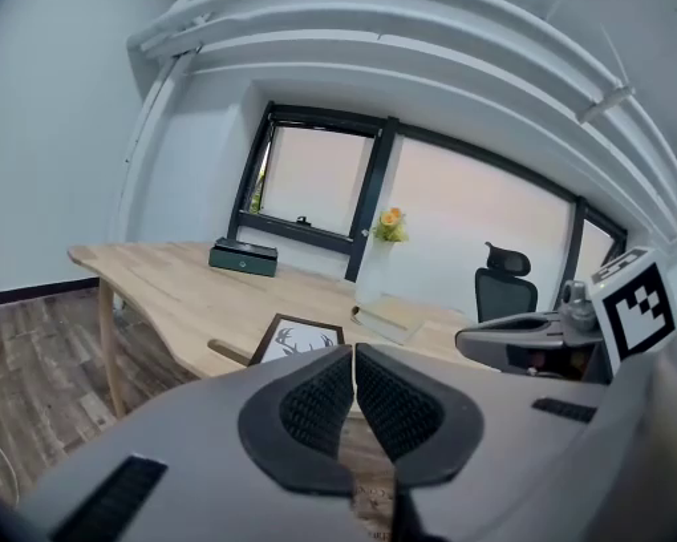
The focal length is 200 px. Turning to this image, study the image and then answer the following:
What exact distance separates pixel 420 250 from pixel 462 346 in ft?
3.879

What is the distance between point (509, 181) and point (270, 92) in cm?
181.4

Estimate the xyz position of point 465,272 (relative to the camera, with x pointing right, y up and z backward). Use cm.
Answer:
(86.2, -2.6, -121.8)

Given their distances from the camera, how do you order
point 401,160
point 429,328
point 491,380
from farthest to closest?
1. point 401,160
2. point 429,328
3. point 491,380

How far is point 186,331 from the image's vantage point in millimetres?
296

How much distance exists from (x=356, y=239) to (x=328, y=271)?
0.294 m

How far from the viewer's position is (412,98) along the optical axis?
2.729 feet

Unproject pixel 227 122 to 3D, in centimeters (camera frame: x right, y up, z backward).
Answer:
(-70.5, 89.6, -96.7)

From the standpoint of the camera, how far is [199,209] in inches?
41.82

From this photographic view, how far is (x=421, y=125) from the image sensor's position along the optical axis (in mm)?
1045

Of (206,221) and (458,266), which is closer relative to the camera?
(206,221)

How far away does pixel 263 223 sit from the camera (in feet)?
4.358

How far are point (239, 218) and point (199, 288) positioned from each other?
1044 mm

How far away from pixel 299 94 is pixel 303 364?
154.0 centimetres

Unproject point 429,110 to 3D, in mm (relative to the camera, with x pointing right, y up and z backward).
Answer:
(522, 928, -884)

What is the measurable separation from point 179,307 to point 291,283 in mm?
399

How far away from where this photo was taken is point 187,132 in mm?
1037

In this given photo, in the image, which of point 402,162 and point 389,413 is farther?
point 402,162

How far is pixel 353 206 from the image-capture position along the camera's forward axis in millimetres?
1359

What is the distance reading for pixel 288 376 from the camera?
3.16 inches

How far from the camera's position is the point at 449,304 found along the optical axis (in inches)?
49.60

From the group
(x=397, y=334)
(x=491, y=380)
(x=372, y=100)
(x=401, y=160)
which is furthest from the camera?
(x=401, y=160)
